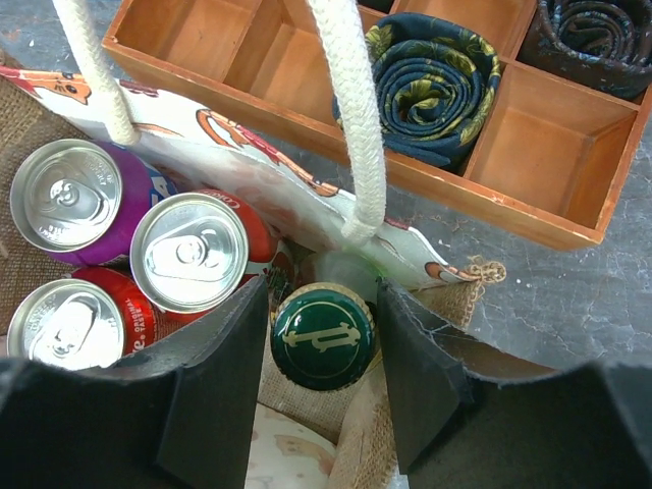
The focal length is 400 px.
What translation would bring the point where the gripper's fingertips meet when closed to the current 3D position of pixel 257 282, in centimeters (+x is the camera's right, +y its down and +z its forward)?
(-2.2, -0.4, -1.1)

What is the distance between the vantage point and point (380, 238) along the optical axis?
0.152 m

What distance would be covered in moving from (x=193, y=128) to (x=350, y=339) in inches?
4.57

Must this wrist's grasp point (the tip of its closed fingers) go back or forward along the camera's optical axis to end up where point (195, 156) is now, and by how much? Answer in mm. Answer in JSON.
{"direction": "forward", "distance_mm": 37}

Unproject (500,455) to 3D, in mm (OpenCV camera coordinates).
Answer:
(25, 30, 55)

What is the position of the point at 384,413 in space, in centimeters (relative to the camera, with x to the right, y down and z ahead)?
(2.0, 5.7, 13.6)

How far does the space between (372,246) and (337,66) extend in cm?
8.5

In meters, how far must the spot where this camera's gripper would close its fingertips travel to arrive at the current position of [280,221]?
0.094

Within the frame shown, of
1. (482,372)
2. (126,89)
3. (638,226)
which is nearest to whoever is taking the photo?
(482,372)

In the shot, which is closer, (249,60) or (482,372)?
(482,372)

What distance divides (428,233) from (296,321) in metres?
0.205

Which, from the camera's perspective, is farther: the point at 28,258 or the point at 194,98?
the point at 194,98

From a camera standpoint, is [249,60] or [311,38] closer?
[249,60]

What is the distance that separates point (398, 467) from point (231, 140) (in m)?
0.131

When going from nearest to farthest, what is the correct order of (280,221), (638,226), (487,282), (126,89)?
(487,282)
(126,89)
(280,221)
(638,226)

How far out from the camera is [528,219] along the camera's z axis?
24.3cm

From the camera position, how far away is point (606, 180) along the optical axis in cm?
24.2

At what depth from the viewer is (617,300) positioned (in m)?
0.273

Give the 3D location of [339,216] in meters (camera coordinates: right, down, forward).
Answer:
(0.006, -0.012, 0.161)

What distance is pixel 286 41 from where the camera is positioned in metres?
0.303

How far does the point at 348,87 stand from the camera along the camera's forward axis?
9.3 cm

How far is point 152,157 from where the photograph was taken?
19.6 centimetres

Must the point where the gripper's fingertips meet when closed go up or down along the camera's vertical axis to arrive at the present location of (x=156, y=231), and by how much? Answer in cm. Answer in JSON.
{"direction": "up", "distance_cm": 2.3}

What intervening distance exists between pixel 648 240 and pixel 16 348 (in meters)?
0.381

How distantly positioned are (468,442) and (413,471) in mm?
39

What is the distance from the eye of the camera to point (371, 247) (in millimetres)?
166

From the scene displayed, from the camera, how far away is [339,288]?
0.338ft
